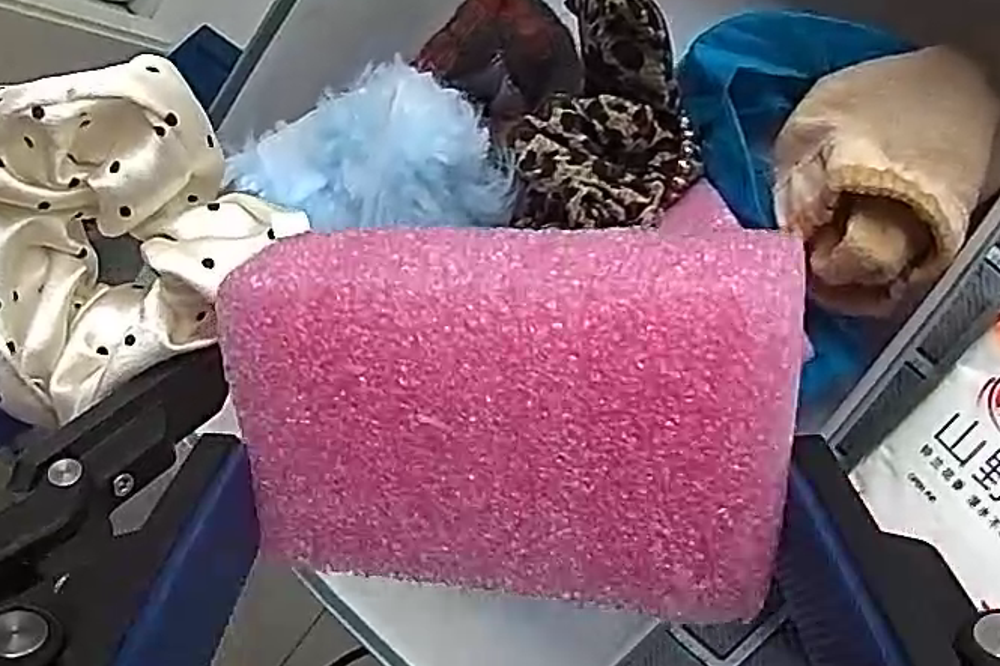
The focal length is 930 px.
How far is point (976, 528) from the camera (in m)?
0.211
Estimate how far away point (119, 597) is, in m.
0.079
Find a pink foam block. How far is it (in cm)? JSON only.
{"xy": [515, 412], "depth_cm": 10.3}
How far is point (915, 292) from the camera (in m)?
0.244
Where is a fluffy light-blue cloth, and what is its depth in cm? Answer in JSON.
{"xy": [390, 148], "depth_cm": 24.6}
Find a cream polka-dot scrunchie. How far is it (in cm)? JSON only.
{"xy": [113, 148], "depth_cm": 16.8}
